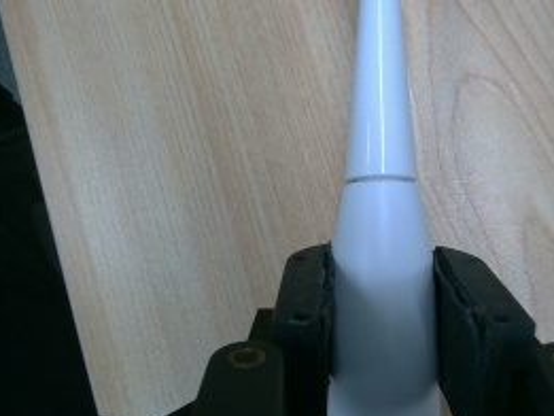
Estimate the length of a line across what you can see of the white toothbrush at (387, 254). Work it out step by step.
Real size ≈ 2.0 cm
Edge pixels: (334, 254), (431, 254)
Apparent size = 431 - 334 = 97 px
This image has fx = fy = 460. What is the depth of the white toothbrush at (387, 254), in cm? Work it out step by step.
Distance from the camera = focal length * real size / apparent size = 460 * 2.0 / 97 = 9.5 cm
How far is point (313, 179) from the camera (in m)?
0.127
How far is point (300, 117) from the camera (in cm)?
12.9
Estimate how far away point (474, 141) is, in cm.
12.3
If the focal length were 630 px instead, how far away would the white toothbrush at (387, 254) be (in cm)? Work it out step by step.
Distance from the camera = focal length * real size / apparent size = 630 * 2.0 / 97 = 13.0 cm
